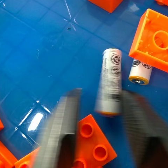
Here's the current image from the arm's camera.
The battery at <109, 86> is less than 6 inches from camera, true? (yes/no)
yes

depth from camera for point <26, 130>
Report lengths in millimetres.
118 millimetres

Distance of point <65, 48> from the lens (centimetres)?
13.7 centimetres

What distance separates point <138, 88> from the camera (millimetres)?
117 millimetres

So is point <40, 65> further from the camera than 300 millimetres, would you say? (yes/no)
no

